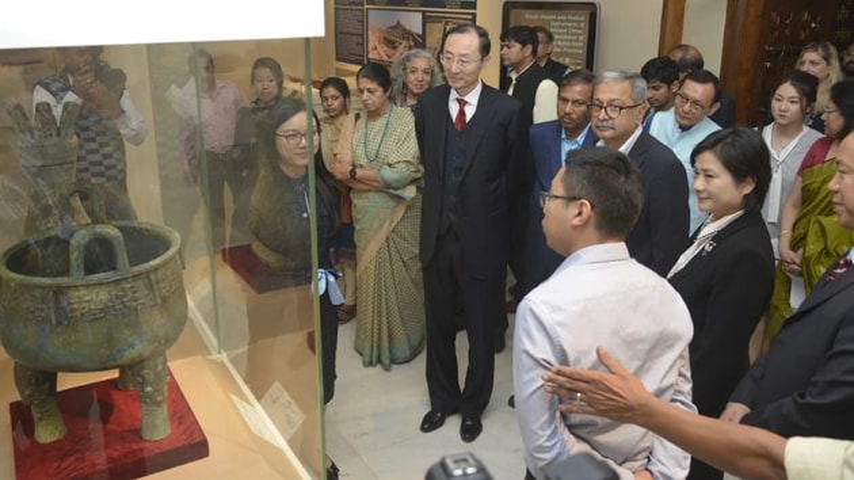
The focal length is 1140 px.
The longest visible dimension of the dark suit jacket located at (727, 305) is 0.66 meters.
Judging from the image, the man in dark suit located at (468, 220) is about 1.64 meters long.
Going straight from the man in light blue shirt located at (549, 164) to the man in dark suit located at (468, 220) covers 0.40 meters.
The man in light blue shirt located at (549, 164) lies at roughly 4.57 meters from the camera.
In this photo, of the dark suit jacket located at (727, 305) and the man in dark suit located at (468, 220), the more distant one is the man in dark suit.
